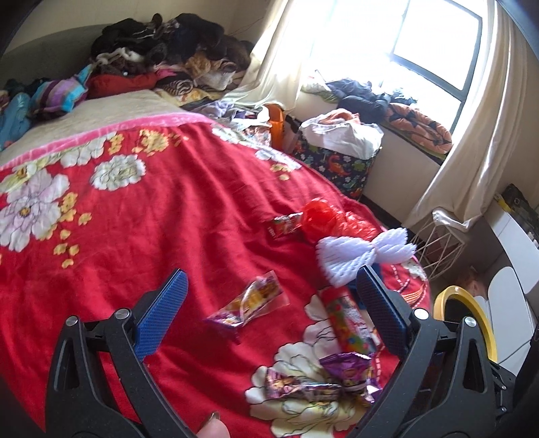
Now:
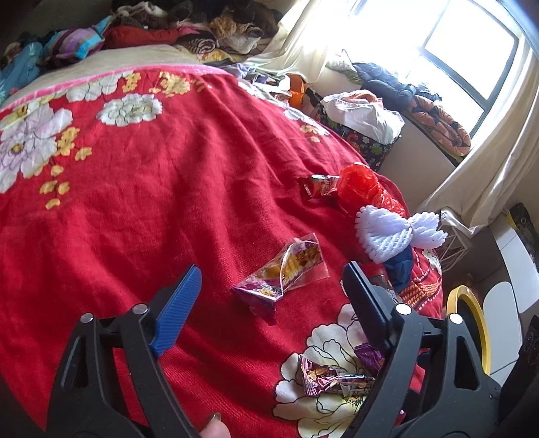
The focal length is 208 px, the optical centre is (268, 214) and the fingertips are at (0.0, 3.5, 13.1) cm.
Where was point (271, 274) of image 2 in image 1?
[236, 307]
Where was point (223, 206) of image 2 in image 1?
[199, 257]
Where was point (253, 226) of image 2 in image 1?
[222, 271]
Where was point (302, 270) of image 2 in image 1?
[265, 301]
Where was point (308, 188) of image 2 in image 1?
[272, 230]
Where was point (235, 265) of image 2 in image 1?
[210, 302]
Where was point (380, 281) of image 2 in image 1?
[342, 302]
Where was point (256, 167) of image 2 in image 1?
[224, 220]
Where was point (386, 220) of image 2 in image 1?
[346, 247]
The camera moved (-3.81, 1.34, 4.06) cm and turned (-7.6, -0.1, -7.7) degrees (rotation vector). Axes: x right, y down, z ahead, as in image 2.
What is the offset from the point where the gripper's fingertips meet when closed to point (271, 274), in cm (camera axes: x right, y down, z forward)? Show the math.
Same point in image 1: (236, 307)
Lens distortion: too large to triangulate
Depth ≈ 12.9 cm
Right of the camera = (x - centre x) × depth / focal length = (271 - 268) × 12.9 / 208 = 0.2 cm
Down from the camera = (y - centre y) × depth / focal length = (274 - 214) × 12.9 / 208 = 3.7 cm
From the fingertips = (right, down, depth) - fingertips = (0.2, 3.7, 12.9) - (0.0, 3.5, 13.1) = (0.2, 0.2, -0.2) cm
Is that point where the fingertips would close? yes
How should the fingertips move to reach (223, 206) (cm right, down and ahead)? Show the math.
Same point in image 1: (199, 257)
Lens distortion: too large to triangulate
Depth ≈ 16.6 cm
Right of the camera = (x - centre x) × depth / focal length = (223 - 268) × 16.6 / 208 = -3.6 cm
Down from the camera = (y - centre y) × depth / focal length = (206 - 214) × 16.6 / 208 = -0.6 cm
From the fingertips = (right, down, depth) - fingertips = (-3.6, -0.6, 16.6) - (0.0, 3.5, 13.1) = (-3.6, -4.1, 3.5) cm
Is that point where the fingertips would close? no
